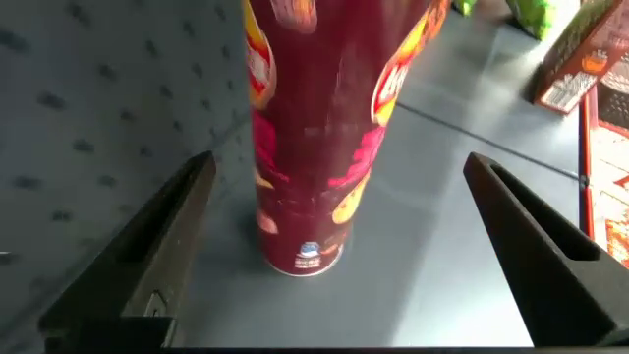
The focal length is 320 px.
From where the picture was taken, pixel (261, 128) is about 0.137 m away.
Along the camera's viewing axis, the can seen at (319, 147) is 0.130 m out.
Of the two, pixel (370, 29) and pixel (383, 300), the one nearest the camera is pixel (370, 29).
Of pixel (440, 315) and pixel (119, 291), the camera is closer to pixel (119, 291).
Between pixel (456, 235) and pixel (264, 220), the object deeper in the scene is pixel (456, 235).
